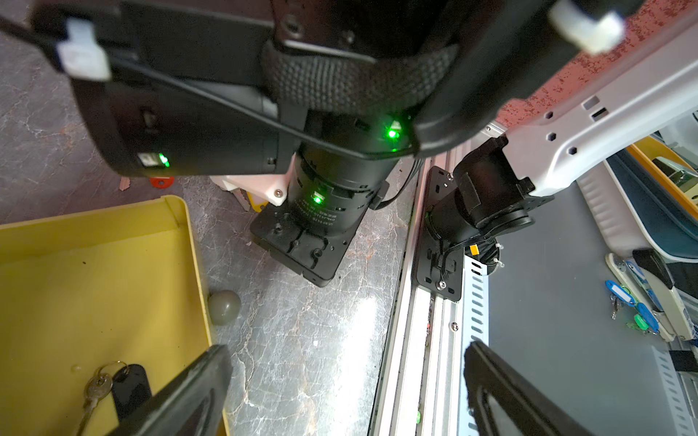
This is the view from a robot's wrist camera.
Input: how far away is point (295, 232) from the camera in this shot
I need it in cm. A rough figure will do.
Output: approx. 17 cm
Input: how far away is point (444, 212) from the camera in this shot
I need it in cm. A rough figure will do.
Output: approx. 32 cm
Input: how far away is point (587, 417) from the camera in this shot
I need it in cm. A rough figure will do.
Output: approx. 33 cm
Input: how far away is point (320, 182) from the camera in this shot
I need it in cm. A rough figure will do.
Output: approx. 13 cm
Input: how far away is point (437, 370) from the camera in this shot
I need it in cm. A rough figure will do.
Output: approx. 29 cm
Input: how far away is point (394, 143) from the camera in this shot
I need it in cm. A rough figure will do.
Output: approx. 9 cm
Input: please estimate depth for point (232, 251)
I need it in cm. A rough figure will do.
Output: approx. 27 cm
